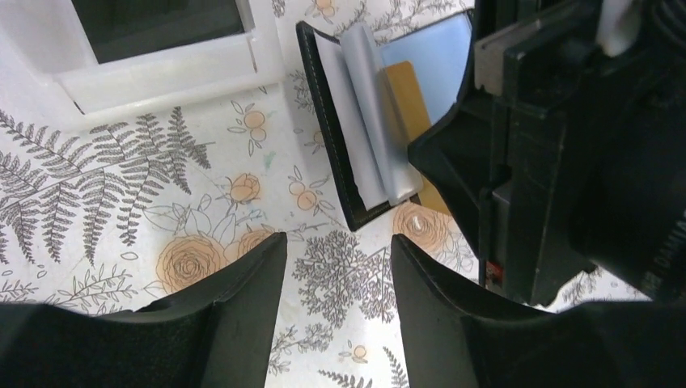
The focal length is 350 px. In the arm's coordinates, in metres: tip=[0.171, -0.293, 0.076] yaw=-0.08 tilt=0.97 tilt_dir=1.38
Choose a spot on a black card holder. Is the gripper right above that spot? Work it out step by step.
Black card holder: at (358, 216)
Going straight down, the gripper lands at: (322, 236)
Offset right in the picture: about 0.012 m
Offset up in the picture: about 0.011 m
Picture right, in the arm's axes = (cos(yaw), sin(yaw)) = (cos(-0.08), sin(-0.08)) = (0.997, -0.080)
Picture up, in the arm's axes = (-sin(yaw), cos(yaw)) = (0.080, 0.997)
Move = offset right * picture right + offset up * picture up = 0.012 * (0.997, -0.080) + 0.011 * (0.080, 0.997) = (0.013, 0.010) m
Goal = tip + move = (0.171, -0.293) + (0.013, 0.010) = (0.184, -0.283) m
Length of the move = sqrt(0.013^2 + 0.010^2) = 0.016 m
Lined up (within 0.02 m)? 0.016 < 0.02, so yes
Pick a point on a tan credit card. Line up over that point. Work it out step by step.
Tan credit card: at (404, 82)
Going straight down, the gripper lands at: (322, 236)
Offset right in the picture: about 0.031 m
Offset up in the picture: about 0.074 m
Picture right, in the arm's axes = (cos(yaw), sin(yaw)) = (cos(-0.08), sin(-0.08)) = (0.997, -0.080)
Picture up, in the arm's axes = (-sin(yaw), cos(yaw)) = (0.080, 0.997)
Move = offset right * picture right + offset up * picture up = 0.031 * (0.997, -0.080) + 0.074 * (0.080, 0.997) = (0.037, 0.071) m
Goal = tip + move = (0.171, -0.293) + (0.037, 0.071) = (0.208, -0.222) m
Length of the move = sqrt(0.037^2 + 0.071^2) = 0.080 m
Lined up before the move (within 0.02 m)? 0.080 >= 0.02, so no
